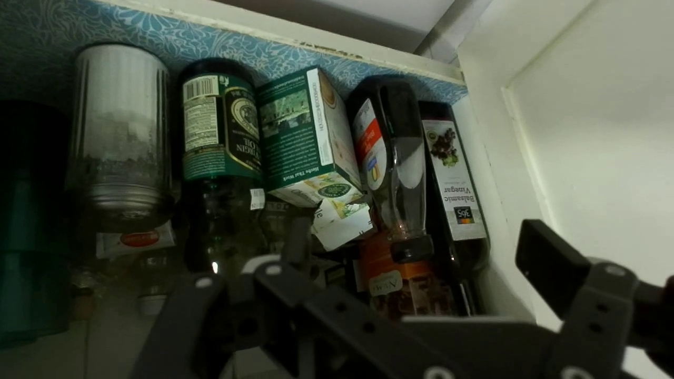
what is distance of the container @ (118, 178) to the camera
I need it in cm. 27.3
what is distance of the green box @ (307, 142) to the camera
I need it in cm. 34.1
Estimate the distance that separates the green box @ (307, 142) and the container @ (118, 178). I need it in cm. 14.9
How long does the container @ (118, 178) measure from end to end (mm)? 146
